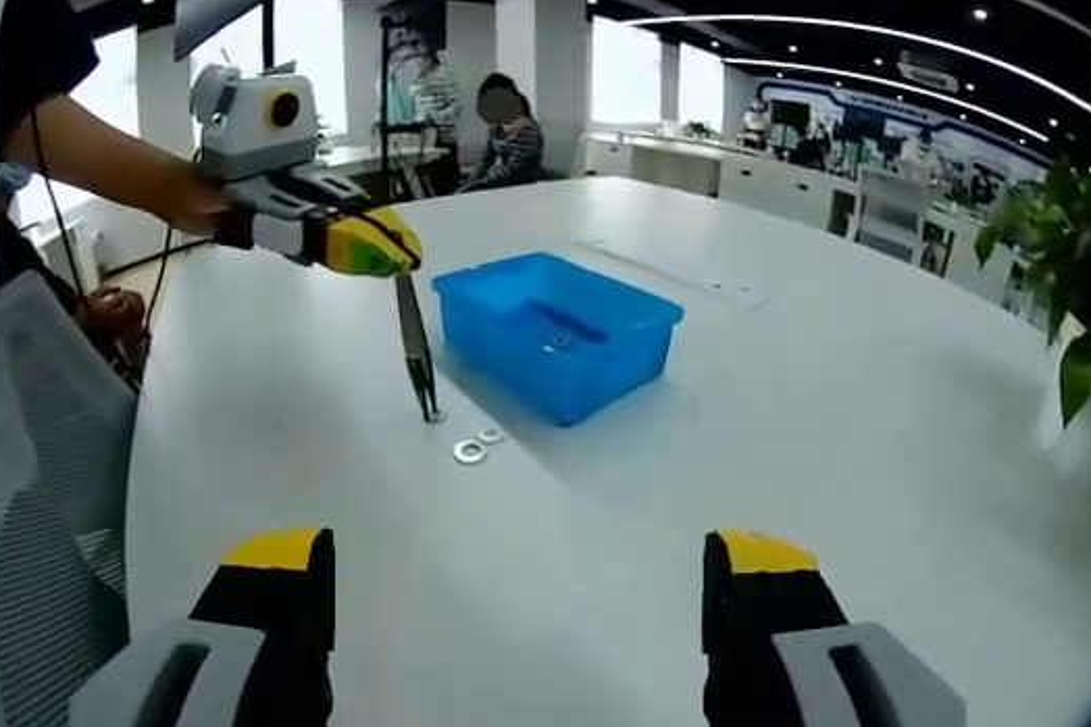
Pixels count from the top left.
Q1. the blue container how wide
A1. 18.3 centimetres

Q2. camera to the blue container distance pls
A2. 37.9 centimetres

